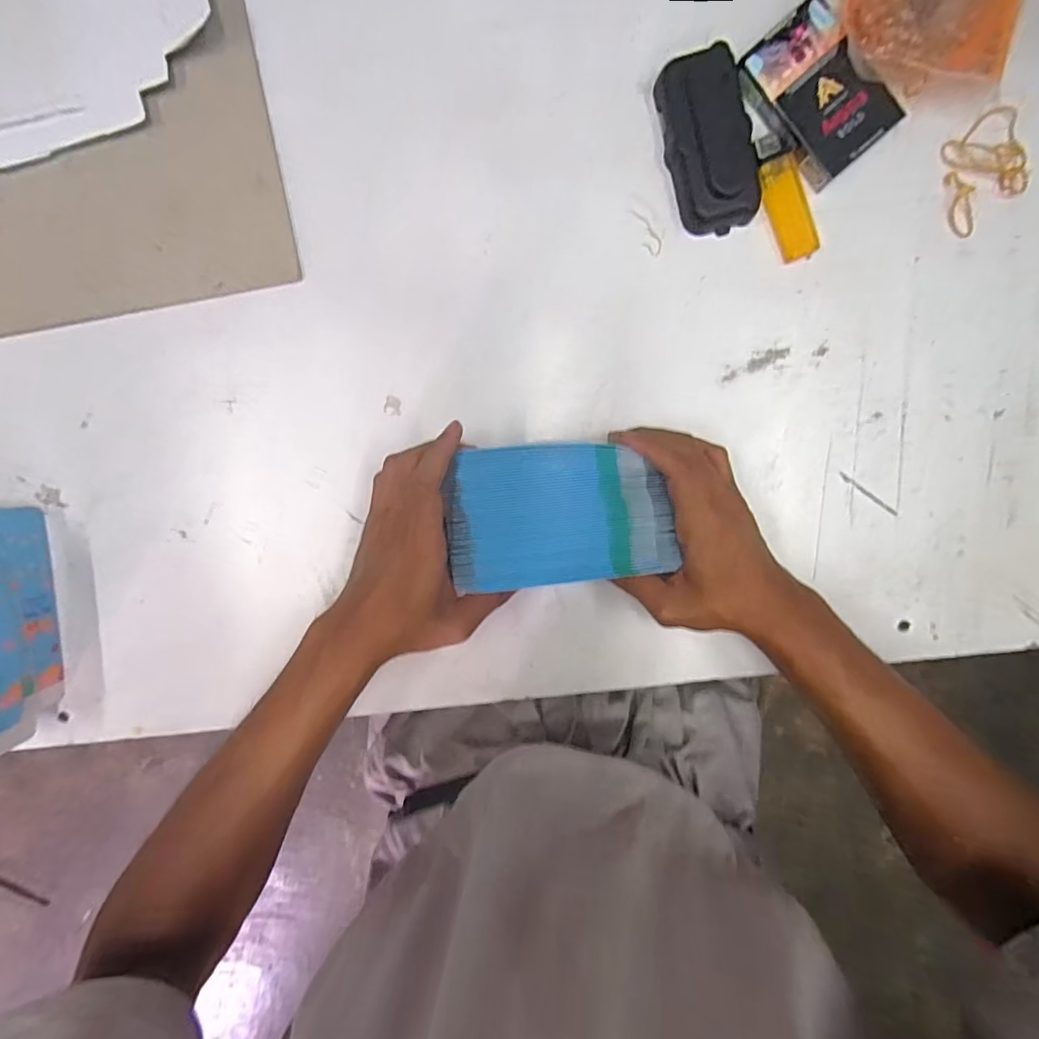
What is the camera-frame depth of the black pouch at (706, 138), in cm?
34.1
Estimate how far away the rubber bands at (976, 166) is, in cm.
34.7
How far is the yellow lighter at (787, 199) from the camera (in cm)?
34.7
